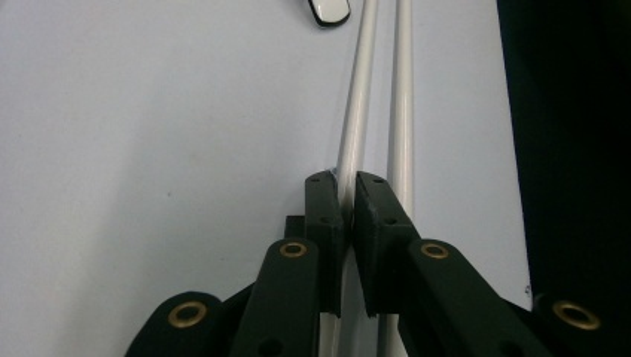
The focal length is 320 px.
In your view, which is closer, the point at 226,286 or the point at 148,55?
the point at 226,286

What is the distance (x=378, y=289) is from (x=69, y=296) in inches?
3.96

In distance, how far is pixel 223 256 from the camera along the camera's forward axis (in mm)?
109

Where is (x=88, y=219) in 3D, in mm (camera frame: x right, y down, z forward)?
(-81, 15, 115)

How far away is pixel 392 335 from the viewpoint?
3.32 inches

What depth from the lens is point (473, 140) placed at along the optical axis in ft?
0.41

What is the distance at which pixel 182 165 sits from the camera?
122 millimetres

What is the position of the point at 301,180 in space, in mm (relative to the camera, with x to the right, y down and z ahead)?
(-5, 1, 119)

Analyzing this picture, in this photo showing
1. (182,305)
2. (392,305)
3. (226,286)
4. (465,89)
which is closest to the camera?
(182,305)

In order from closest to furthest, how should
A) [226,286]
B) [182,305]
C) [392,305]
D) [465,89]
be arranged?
[182,305], [392,305], [226,286], [465,89]

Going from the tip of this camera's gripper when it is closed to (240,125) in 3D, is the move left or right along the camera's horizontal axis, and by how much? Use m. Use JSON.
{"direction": "left", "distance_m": 0.039}

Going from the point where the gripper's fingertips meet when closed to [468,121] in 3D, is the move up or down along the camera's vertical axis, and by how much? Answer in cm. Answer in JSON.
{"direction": "up", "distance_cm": 3.0}

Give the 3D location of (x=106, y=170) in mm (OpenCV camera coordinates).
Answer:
(-79, -3, 122)

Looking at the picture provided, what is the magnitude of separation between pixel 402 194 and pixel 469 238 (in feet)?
0.09

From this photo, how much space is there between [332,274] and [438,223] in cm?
5.2

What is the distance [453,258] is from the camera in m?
0.07

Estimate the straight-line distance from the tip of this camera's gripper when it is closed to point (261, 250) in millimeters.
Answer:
33

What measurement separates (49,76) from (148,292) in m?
0.11

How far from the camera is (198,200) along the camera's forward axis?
0.12 metres

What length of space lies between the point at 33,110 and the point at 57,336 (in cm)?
9.1

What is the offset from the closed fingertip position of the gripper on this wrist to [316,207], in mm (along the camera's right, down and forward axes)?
(-9, 0, -31)

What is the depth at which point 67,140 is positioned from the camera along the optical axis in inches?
4.98

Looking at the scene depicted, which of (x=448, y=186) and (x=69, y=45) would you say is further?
(x=69, y=45)

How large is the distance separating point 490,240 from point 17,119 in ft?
0.61

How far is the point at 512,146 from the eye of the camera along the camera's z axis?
123mm

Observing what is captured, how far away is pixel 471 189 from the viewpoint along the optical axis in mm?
116

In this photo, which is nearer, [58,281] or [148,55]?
[58,281]
